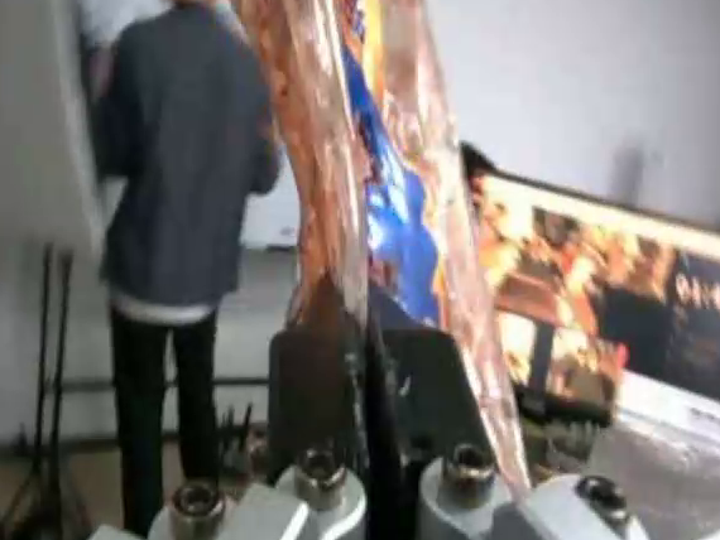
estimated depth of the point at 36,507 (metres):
2.07
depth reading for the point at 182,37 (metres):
1.79
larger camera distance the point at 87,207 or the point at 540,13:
point at 540,13
